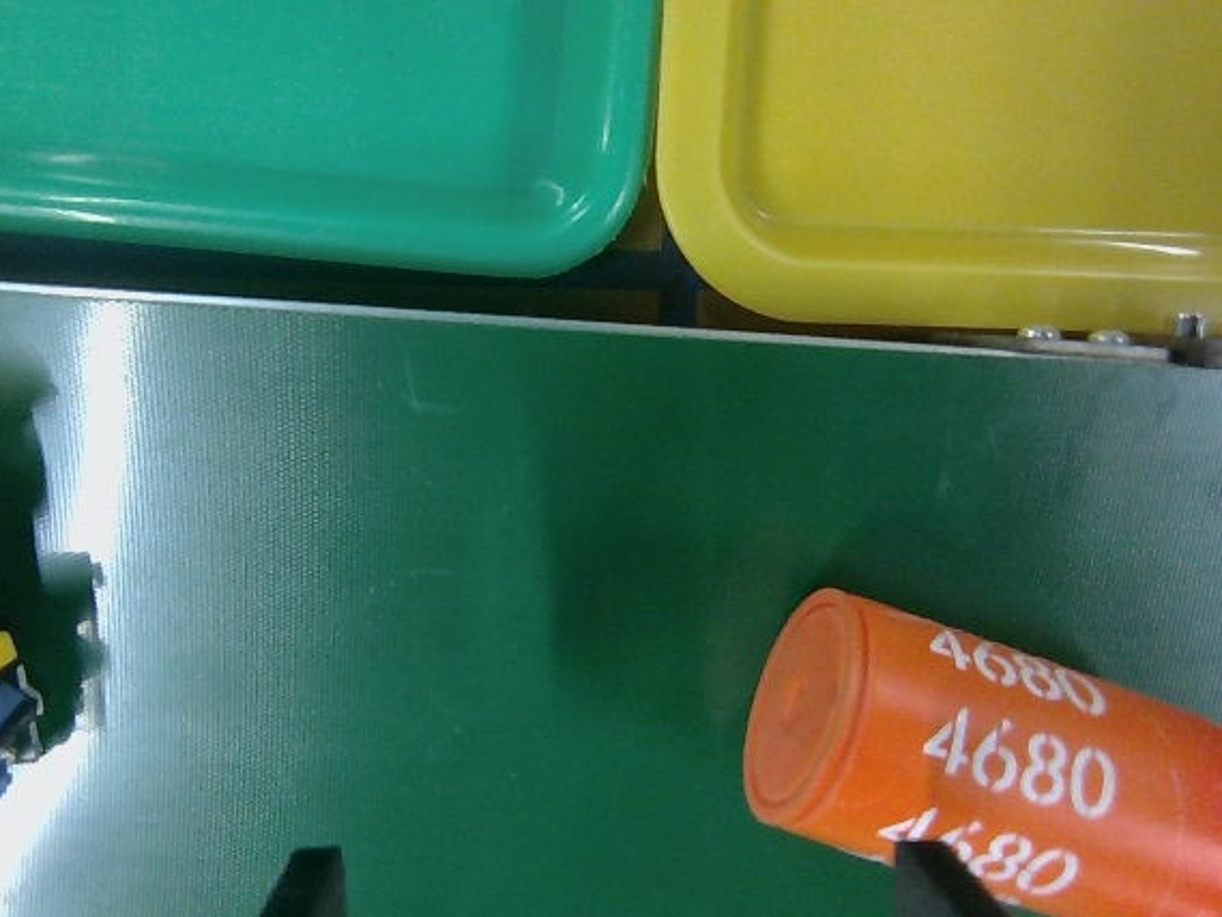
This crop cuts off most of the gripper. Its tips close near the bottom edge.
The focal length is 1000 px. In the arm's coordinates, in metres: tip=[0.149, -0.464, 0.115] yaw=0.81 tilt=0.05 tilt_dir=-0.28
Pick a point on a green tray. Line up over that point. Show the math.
Green tray: at (413, 134)
Where the gripper would land: (590, 754)
Offset right in the picture ≈ -0.038 m
Offset up in the picture ≈ 0.137 m
Picture right, in the arm's axes = (cos(yaw), sin(yaw)) = (cos(0.81), sin(0.81)) = (0.689, 0.724)
Picture up, in the arm's axes = (-sin(yaw), cos(yaw)) = (-0.724, 0.689)
Move = offset right × picture right + offset up × picture up = -0.038 × (0.689, 0.724) + 0.137 × (-0.724, 0.689) = (-0.125, 0.067) m
Goal = tip + move = (0.149, -0.464) + (-0.125, 0.067) = (0.024, -0.397) m
Distance to move = √((-0.125)² + 0.067²) = 0.142 m
Already lined up (within 0.02 m)? 0.142 ≥ 0.02, so no
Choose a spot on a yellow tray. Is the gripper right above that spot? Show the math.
Yellow tray: at (885, 162)
Where the gripper would land: (590, 754)
Offset right in the picture ≈ 0.080 m
Offset up in the picture ≈ 0.130 m
Picture right, in the arm's axes = (cos(yaw), sin(yaw)) = (cos(0.81), sin(0.81)) = (0.689, 0.724)
Picture up, in the arm's axes = (-sin(yaw), cos(yaw)) = (-0.724, 0.689)
Move = offset right × picture right + offset up × picture up = 0.080 × (0.689, 0.724) + 0.130 × (-0.724, 0.689) = (-0.039, 0.147) m
Goal = tip + move = (0.149, -0.464) + (-0.039, 0.147) = (0.110, -0.317) m
Distance to move = √((-0.039)² + 0.147²) = 0.152 m
Lined up (within 0.02 m)? 0.152 ≥ 0.02, so no
